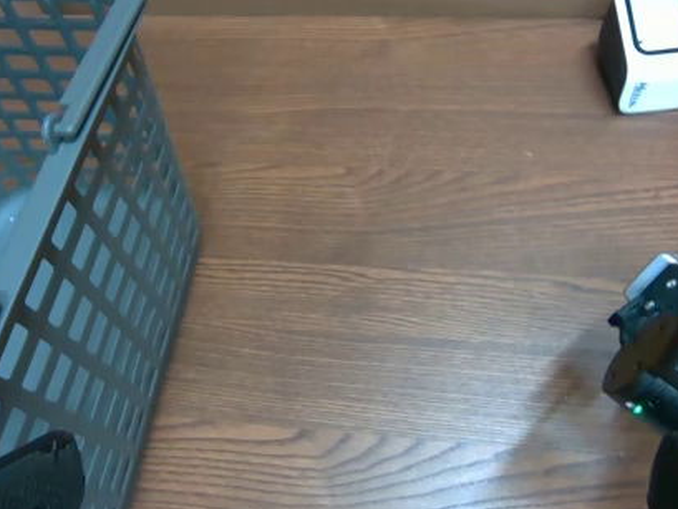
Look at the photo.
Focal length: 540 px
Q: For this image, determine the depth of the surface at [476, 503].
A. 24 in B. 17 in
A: B. 17 in
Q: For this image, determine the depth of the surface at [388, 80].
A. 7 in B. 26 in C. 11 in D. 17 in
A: B. 26 in
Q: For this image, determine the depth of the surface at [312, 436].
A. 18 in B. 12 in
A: A. 18 in
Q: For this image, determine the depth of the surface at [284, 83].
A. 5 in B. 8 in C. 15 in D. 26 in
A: D. 26 in
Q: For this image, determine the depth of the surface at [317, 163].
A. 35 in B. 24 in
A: B. 24 in
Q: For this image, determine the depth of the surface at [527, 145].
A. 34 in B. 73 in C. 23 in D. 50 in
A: C. 23 in
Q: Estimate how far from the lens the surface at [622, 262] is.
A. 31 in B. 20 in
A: B. 20 in
